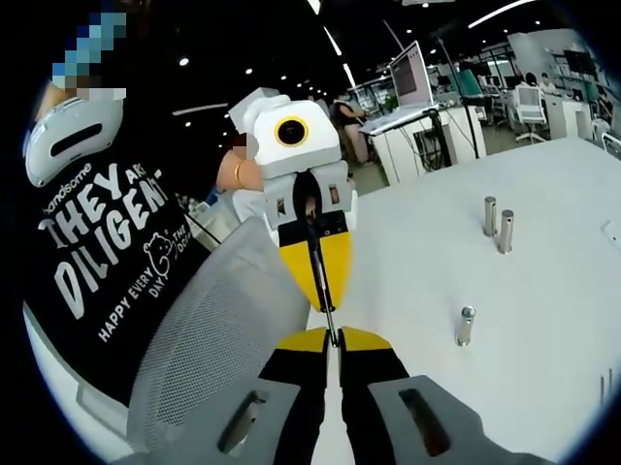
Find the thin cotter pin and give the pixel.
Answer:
(322,281)

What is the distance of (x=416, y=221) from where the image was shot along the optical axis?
38.4cm

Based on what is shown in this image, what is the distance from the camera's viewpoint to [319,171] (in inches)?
7.05

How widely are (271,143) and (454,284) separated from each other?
27.3 centimetres

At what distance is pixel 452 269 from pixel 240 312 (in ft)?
1.044

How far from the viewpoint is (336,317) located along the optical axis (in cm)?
28.5

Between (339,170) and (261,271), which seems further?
(261,271)

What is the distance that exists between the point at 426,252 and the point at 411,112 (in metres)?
0.488

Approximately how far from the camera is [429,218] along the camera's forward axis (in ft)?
1.217

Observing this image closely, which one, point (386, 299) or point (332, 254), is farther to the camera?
point (386, 299)

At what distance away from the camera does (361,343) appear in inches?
3.48

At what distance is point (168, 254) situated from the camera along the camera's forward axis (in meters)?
0.236

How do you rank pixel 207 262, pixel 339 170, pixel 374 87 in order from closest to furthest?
pixel 339 170 → pixel 207 262 → pixel 374 87

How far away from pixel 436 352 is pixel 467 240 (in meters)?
0.192

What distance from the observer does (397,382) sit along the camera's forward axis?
53mm

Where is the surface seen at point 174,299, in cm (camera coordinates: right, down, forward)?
(-21.2, 8.9, 22.5)

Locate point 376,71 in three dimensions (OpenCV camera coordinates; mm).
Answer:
(1386, -4348, 3955)

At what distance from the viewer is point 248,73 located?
3.133 meters
